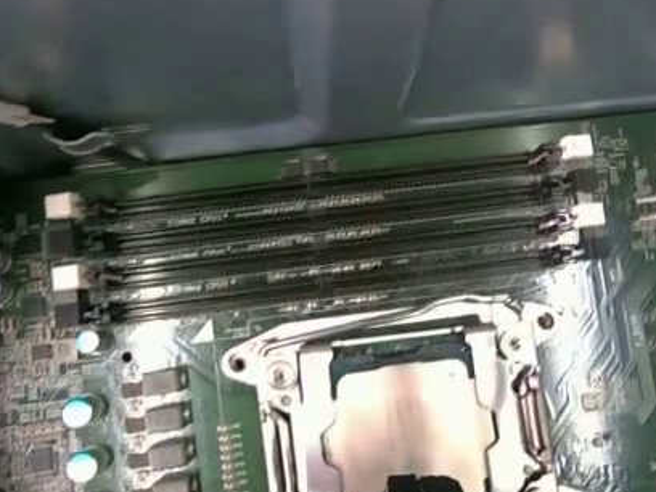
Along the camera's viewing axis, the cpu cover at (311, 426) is 0.182m out.
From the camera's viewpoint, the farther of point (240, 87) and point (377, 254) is point (377, 254).
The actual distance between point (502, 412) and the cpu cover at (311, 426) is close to 0.056m.
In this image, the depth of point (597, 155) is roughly 0.201m.
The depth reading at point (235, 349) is 0.190m.
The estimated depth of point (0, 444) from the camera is 0.187m.
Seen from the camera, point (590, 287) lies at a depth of 0.195m.
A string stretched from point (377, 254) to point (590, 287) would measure 0.068m.
